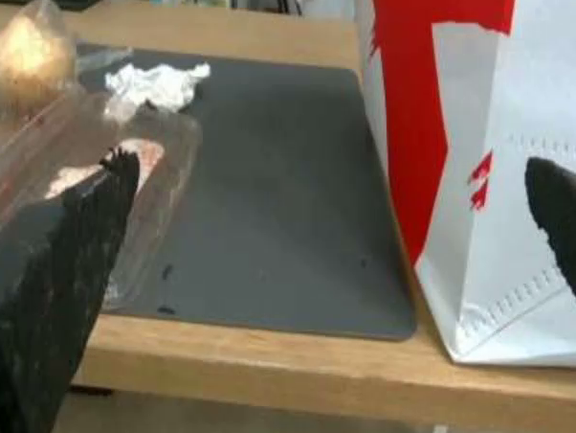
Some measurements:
farther from camera: pixel 93,202 than pixel 450,297? Write 1 for yes and 0 for no.
Answer:
0
Distance of pixel 431,410 relative to pixel 134,288 in cm? Roughly is fine. Say it as you would aloud.
Answer:
Seventeen centimetres
please estimate depth for pixel 431,410
I need it in cm. Roughly is fine. Say it as you would aloud.
Answer:
Twenty-five centimetres
How far does pixel 134,288 lie from the point of view of this shot in cm? Roughly is fine. Say it as you would aloud.
Answer:
Twenty-eight centimetres
